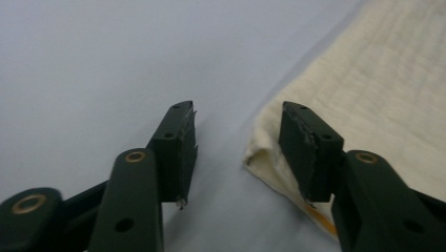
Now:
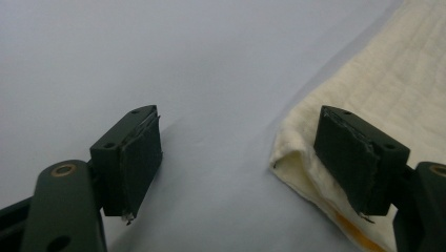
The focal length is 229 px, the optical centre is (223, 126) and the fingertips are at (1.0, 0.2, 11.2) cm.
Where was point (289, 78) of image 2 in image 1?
[267, 75]
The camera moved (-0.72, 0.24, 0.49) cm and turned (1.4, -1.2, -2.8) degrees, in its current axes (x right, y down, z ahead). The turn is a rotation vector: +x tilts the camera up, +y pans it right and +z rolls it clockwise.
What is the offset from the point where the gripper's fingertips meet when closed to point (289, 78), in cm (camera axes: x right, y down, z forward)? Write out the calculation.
In image 1: (267, 75)
Lens distortion: small
Corrected for the turn = (267, 75) rotated by (-1.4, 1.2, 2.8) degrees = (274, 83)
Shift in x = 274 − 289 = -15 px
Pixels from centre = 274 − 223 = 51 px
Depth = (focal length × move right − pixels from centre × move ahead) / shift = (229 × (-0.72) − 51 × 0.49) / (-15) = (-164.88 − 24.99) / (-15) = -189.87 / (-15) = 12.7 cm
Right of the camera = (x − centre x) × depth / focal length = (289 − 223) × 12.7 / 229 = 3.7 cm
Down from the camera = (y − centre y) × depth / focal length = (78 − 126) × 12.7 / 229 = -2.7 cm
From the fingertips = (right, down, depth) − fingertips = (3.7, -2.7, 12.7) − (1.0, 0.2, 11.2) = (2.7, -2.9, 1.5) cm
Between the fingers? no
